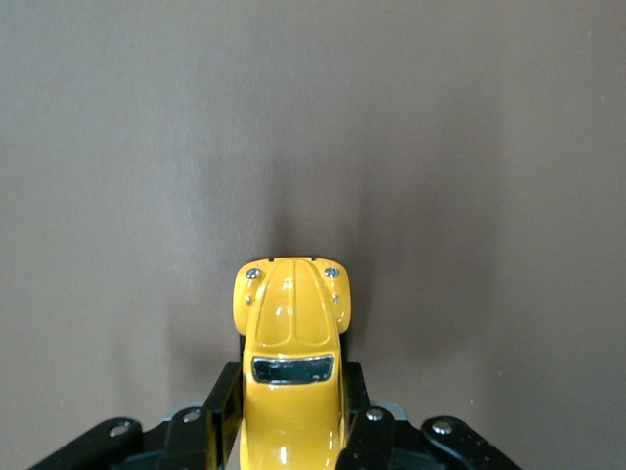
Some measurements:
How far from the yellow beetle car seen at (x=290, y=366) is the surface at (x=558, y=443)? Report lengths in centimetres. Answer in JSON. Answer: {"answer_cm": 14.4}
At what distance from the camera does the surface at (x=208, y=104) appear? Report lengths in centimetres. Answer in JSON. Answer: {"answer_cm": 15.8}
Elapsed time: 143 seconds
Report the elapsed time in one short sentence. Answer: The elapsed time is 143 seconds.
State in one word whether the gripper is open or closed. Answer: Closed
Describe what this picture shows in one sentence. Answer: A black robotic gripper holds a yellow toy car in front of a plain grey surface.
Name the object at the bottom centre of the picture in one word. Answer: Car
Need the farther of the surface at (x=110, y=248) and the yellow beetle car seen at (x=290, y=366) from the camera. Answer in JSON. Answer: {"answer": "surface at (x=110, y=248)"}
